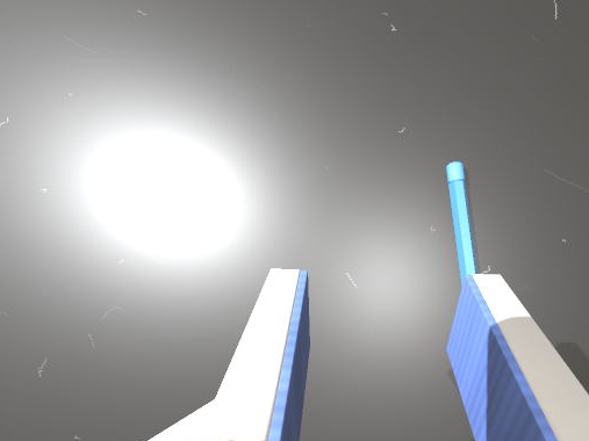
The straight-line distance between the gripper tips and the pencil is 0.102 m.
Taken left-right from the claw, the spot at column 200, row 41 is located 0.088 m left.
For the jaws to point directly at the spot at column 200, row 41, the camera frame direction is up.
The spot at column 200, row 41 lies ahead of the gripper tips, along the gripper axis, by 0.165 m.
